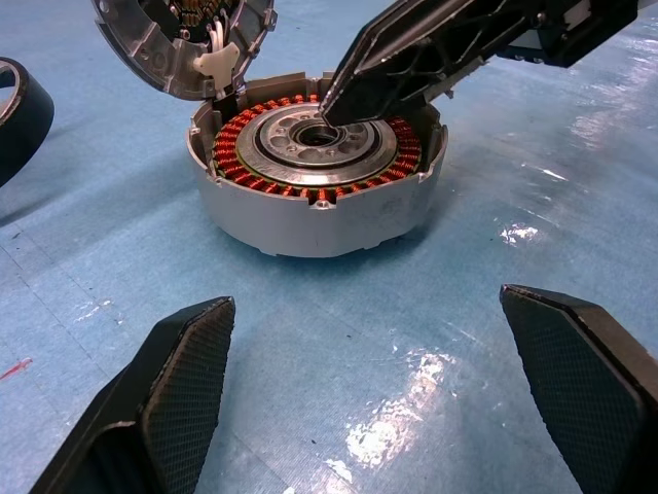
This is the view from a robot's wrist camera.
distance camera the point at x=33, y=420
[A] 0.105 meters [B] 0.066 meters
[A] 0.105 meters
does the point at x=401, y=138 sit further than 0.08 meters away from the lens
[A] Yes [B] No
[A] Yes
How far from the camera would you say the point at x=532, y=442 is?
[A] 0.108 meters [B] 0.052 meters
[A] 0.108 meters
